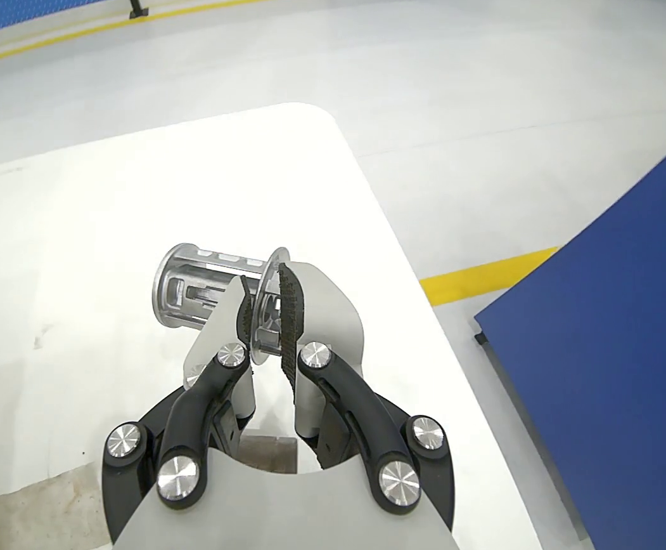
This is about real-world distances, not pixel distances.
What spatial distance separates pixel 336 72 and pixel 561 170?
1.136m

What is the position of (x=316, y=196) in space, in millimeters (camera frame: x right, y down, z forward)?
(-21, -72, 287)

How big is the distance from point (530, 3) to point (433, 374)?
3.036 metres

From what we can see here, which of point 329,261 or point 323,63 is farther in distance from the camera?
point 323,63

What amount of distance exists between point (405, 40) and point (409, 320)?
80.89 inches

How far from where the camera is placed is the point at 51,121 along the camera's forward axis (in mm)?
1310

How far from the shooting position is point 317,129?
0.331 m

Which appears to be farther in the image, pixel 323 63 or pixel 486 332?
pixel 323 63

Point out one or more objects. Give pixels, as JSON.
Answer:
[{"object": "metal spool", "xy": [198, 294]}]

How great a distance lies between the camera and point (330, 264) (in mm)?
254

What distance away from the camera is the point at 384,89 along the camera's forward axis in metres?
1.495

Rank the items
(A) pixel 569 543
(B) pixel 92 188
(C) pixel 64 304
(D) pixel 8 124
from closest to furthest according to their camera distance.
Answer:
(C) pixel 64 304
(B) pixel 92 188
(A) pixel 569 543
(D) pixel 8 124

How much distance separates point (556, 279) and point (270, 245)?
621mm

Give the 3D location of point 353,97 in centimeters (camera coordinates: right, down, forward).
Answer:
(7.9, -83.8, 145.5)

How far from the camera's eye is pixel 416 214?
3.730 feet

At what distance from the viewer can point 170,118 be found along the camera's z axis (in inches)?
52.57

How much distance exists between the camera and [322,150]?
1.037 feet

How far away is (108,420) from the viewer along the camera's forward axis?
18.7 cm
